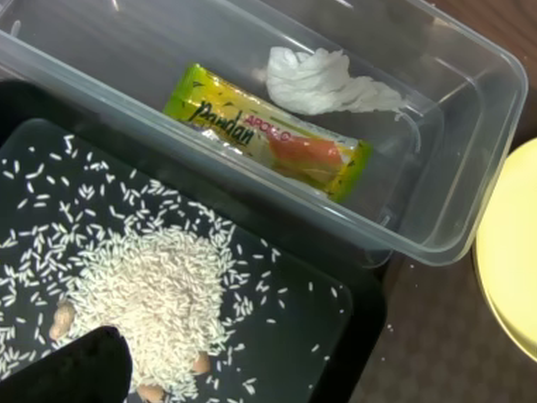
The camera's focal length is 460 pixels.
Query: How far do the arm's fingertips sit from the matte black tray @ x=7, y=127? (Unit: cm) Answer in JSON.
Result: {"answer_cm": 28.3}
